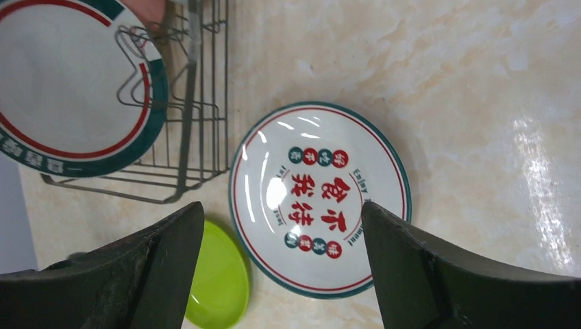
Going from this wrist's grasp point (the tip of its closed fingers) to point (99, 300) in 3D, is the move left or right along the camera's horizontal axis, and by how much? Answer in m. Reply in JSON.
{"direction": "left", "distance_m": 0.039}

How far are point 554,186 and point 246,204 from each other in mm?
286

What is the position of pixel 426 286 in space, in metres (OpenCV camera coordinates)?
(0.037, 0.033, 0.080)

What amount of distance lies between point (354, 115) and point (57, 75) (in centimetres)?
31.0

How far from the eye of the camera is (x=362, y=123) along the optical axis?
26.9cm

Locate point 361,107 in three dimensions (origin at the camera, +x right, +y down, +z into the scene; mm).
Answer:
(70, -58, 291)

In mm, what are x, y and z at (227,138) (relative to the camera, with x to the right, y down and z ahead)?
(-79, -36, 372)

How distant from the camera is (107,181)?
499 millimetres

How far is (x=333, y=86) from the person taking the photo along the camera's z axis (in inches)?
11.95

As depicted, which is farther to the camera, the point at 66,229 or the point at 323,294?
the point at 66,229

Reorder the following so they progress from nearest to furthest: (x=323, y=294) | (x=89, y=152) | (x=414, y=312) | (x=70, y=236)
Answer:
1. (x=414, y=312)
2. (x=323, y=294)
3. (x=89, y=152)
4. (x=70, y=236)

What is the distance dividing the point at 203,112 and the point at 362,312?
30.2cm

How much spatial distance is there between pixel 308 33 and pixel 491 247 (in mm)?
266

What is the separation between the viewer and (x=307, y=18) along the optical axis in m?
0.311

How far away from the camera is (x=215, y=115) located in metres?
0.378

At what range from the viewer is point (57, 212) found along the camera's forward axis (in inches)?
23.27

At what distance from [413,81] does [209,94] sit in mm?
244

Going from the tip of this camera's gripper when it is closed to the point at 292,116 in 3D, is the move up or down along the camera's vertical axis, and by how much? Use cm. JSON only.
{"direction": "up", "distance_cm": 7.3}

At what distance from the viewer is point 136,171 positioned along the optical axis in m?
0.462

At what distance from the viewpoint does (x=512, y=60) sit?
0.232 m

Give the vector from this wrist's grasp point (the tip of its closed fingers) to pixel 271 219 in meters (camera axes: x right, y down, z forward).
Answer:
(-0.019, 0.042, 0.200)

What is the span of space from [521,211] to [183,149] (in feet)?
1.229

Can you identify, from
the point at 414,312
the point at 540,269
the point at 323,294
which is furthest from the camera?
the point at 323,294

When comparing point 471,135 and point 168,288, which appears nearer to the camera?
point 168,288

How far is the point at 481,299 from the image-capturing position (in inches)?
2.27

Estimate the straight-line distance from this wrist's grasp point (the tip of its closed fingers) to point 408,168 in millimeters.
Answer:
171

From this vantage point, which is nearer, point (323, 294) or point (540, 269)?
point (540, 269)
